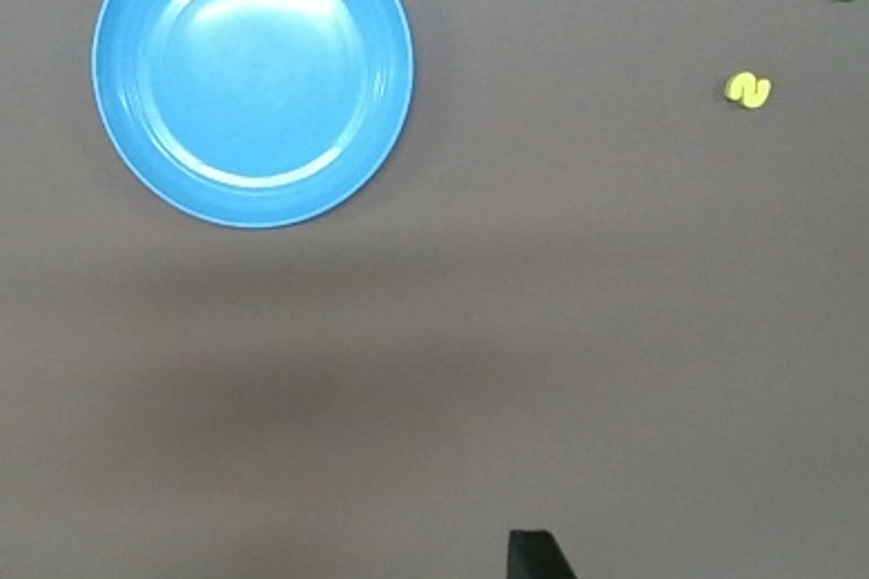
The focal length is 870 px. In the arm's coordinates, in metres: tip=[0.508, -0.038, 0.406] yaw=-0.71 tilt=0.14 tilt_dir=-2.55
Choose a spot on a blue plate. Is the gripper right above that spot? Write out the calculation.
Blue plate: at (252, 61)
Spot straight below the gripper: (315, 182)
Offset right in the picture ≈ -0.039 m
Offset up in the picture ≈ 0.076 m
Picture right, in the arm's axes = (cos(yaw), sin(yaw)) = (cos(-0.71), sin(-0.71)) = (0.758, -0.652)
Picture up, in the arm's axes = (-sin(yaw), cos(yaw)) = (0.652, 0.758)
Move = offset right · picture right + offset up · picture up = -0.039 · (0.758, -0.652) + 0.076 · (0.652, 0.758) = (0.020, 0.083) m
Goal = tip + move = (0.508, -0.038) + (0.020, 0.083) = (0.528, 0.045) m
Length of the move = √(0.020² + 0.083²) = 0.085 m
Lined up (within 0.02 m)? 0.085 ≥ 0.02, so no
